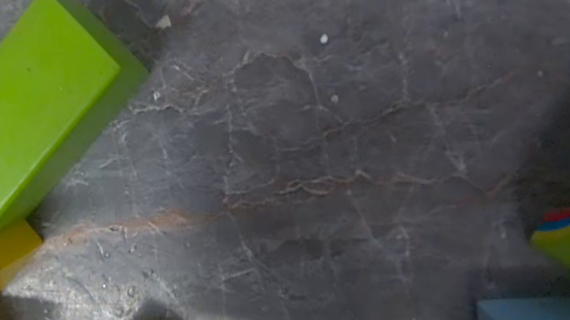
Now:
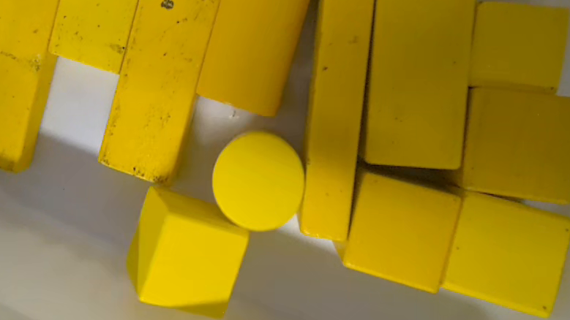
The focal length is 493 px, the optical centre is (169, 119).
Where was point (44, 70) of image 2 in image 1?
out of view
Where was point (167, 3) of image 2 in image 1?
out of view
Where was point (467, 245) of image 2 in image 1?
out of view
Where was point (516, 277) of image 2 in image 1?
out of view
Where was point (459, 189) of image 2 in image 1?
out of view
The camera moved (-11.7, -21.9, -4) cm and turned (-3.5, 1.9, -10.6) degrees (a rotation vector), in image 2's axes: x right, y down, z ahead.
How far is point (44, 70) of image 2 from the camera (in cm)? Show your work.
Match in image 1: out of view, so can't triangulate
Depth ≈ 19.2 cm
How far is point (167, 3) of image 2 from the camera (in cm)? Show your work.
Match in image 1: out of view, so can't triangulate
Depth ≈ 17.9 cm
